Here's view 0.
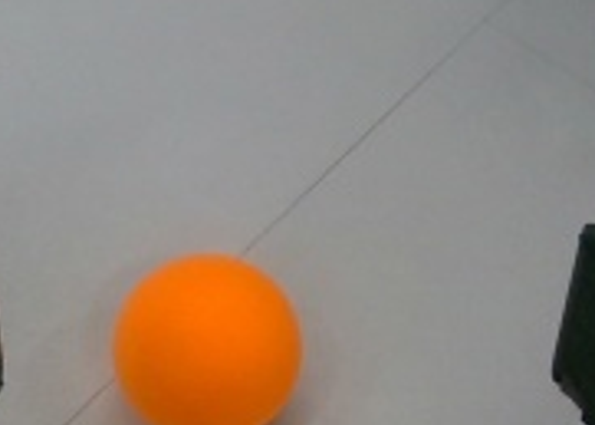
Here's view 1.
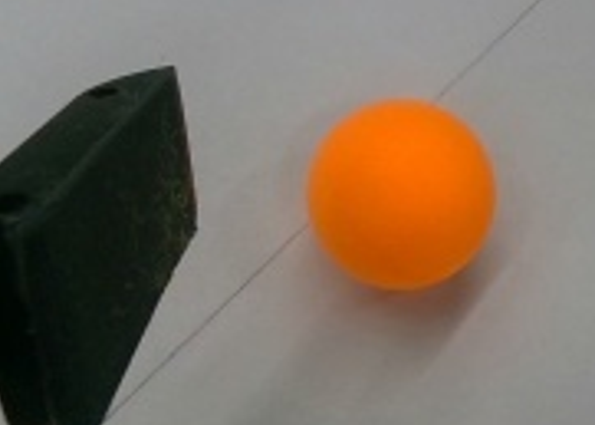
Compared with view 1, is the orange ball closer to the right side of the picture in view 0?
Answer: No
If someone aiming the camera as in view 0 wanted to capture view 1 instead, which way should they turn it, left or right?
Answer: Left
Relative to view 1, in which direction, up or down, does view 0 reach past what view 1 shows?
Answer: Up
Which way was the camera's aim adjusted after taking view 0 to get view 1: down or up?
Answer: Down
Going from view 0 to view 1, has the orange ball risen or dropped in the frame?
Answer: Risen
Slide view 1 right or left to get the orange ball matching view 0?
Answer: Left
